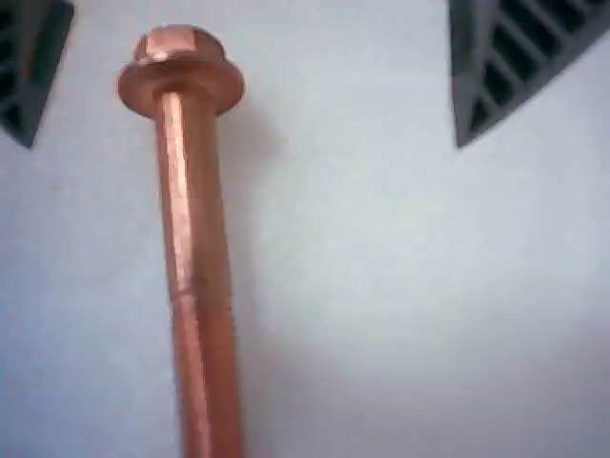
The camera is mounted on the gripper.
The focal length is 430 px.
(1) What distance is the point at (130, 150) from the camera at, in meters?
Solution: Approx. 0.145 meters
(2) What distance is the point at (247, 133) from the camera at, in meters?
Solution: Approx. 0.141 meters
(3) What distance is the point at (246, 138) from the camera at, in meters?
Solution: Approx. 0.142 meters
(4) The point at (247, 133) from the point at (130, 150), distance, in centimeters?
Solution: Approx. 4.0 centimeters
